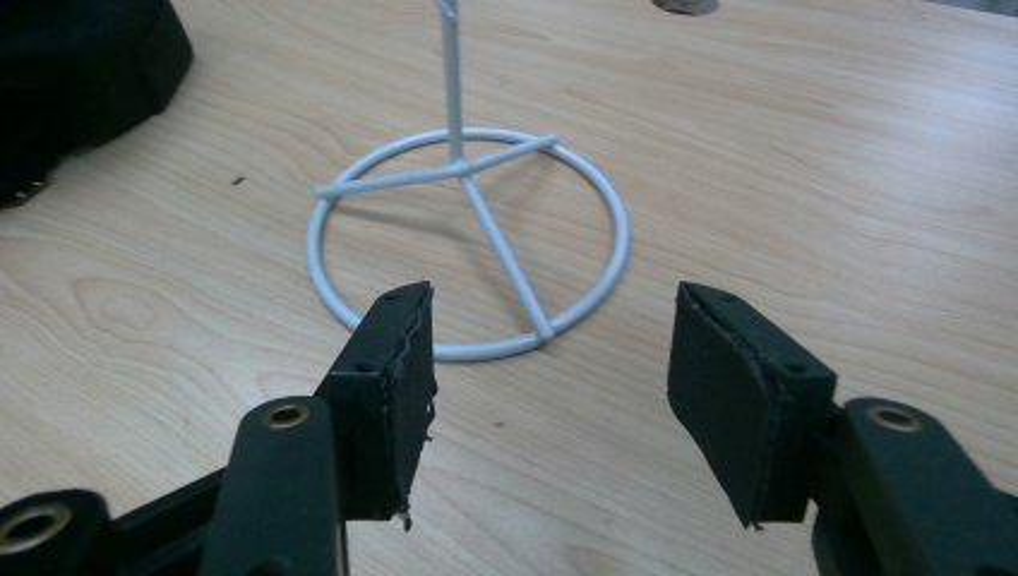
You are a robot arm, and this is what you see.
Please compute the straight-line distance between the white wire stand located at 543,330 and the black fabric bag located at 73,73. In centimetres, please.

Straight line: 25 centimetres.

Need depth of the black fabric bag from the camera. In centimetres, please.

About 24 centimetres.

